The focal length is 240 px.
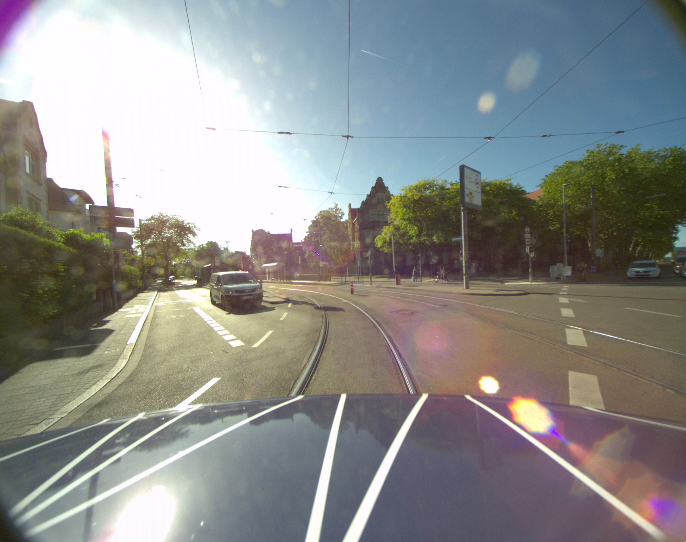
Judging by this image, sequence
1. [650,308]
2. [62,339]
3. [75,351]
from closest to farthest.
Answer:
1. [75,351]
2. [62,339]
3. [650,308]

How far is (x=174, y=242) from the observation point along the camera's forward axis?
5764cm

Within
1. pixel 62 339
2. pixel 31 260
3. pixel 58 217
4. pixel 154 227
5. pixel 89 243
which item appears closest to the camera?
pixel 31 260

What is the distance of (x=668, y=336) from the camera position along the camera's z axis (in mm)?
5227

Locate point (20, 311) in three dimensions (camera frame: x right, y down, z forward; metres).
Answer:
(-6.23, 0.72, 4.63)

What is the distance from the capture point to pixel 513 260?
4921 centimetres

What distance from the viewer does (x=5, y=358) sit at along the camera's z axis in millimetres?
4312

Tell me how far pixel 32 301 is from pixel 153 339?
8.46ft

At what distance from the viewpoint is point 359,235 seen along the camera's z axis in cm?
5148

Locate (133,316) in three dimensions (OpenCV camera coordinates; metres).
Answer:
(-9.62, 1.96, 11.01)

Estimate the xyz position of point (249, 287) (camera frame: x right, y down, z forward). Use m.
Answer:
(-4.59, 0.68, 11.61)

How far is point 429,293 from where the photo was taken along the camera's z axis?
14.8m

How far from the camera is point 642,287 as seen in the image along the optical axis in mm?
15413

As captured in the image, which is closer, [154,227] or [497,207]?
[497,207]

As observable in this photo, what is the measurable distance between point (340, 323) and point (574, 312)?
25.8ft

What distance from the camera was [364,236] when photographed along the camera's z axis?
165ft

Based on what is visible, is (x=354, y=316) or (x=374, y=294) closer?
(x=354, y=316)

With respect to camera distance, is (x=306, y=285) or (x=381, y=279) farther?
(x=381, y=279)

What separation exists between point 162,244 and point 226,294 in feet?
216

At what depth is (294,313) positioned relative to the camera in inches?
387

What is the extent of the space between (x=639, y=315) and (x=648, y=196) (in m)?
40.5

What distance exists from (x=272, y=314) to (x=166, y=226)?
200ft

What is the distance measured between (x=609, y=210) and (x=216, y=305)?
4689cm
